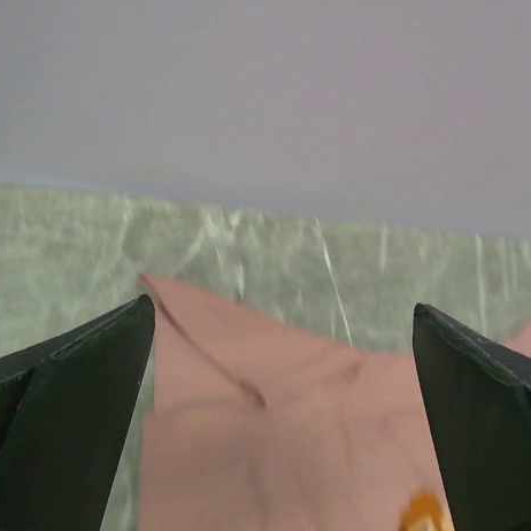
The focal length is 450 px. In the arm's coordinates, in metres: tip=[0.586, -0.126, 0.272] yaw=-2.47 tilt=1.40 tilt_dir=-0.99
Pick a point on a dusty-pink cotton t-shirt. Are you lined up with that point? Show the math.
Dusty-pink cotton t-shirt: pixel (282, 428)
Where the gripper would land if it went straight down: (154, 417)
Gap right in the picture ≈ 0.105 m
Gap up in the picture ≈ -0.001 m
Picture right, in the arm's axes = (cos(yaw), sin(yaw)) = (cos(-2.47), sin(-2.47)) = (-0.783, -0.622)
Picture up, in the arm's axes = (-sin(yaw), cos(yaw)) = (0.622, -0.783)
Move = gap right · picture right + gap up · picture up = 0.105 · (-0.783, -0.622) + (-0.001) · (0.622, -0.783) = (-0.083, -0.065) m
New position = tip + move = (0.586, -0.126) + (-0.083, -0.065) = (0.503, -0.191) m
Distance to move = √((-0.083)² + (-0.065)²) = 0.105 m
Lined up (within 0.02 m)? 0.105 ≥ 0.02, so no
